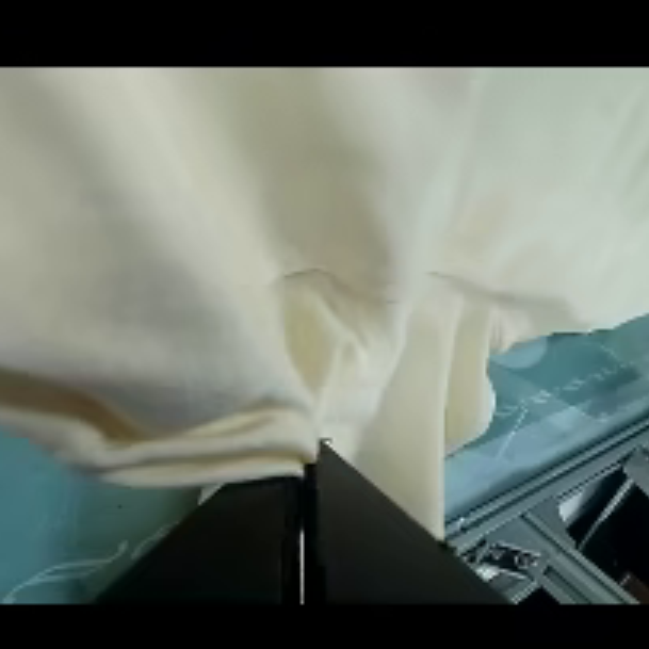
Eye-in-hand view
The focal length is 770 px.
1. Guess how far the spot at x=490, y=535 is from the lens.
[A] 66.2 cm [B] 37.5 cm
B
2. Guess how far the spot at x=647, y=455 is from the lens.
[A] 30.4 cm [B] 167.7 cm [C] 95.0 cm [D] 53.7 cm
D
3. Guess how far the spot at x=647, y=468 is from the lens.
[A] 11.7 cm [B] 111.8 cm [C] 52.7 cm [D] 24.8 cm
C
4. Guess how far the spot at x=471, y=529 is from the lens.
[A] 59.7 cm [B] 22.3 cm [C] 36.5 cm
C
